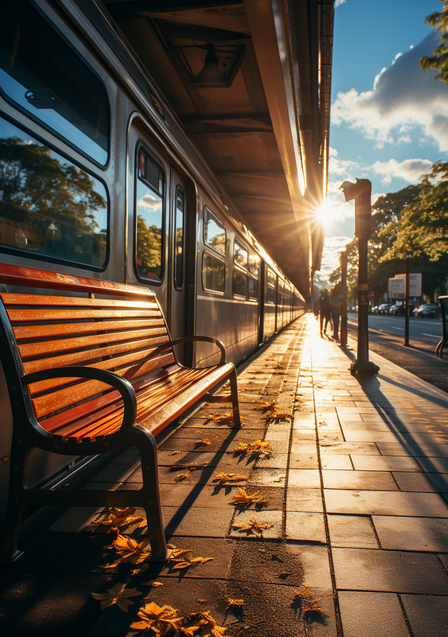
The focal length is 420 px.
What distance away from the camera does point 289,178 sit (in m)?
6.84

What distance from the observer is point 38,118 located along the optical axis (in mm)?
1935

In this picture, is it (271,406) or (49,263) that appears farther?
(271,406)

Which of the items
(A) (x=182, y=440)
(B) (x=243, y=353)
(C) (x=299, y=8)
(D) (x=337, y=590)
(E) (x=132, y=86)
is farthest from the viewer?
(B) (x=243, y=353)

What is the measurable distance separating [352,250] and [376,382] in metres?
77.8

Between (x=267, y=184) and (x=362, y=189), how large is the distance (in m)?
2.02

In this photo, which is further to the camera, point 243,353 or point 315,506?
point 243,353

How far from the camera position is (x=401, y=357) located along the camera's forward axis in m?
9.36

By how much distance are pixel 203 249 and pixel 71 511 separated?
3.42 m

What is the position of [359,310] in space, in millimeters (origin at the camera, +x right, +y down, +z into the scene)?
(2124, -127, 6668)

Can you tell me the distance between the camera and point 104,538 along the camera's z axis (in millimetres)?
1947

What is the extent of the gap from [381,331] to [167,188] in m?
15.9

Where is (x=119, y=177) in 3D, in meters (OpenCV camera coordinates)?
(-0.69, -0.93, 2.79)

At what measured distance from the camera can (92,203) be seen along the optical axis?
247 cm

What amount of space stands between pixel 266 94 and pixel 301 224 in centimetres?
713

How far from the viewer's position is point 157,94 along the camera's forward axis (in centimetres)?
341

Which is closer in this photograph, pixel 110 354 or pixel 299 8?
pixel 110 354

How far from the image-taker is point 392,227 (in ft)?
96.5

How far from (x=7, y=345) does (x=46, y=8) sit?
1564 millimetres

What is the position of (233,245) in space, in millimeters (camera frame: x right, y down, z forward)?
(152, -1227, 7098)

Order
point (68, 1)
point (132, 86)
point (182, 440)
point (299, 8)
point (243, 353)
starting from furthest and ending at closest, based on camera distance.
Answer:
point (243, 353) → point (299, 8) → point (182, 440) → point (132, 86) → point (68, 1)

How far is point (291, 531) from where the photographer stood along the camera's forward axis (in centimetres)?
198

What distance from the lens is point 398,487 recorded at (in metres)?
2.47
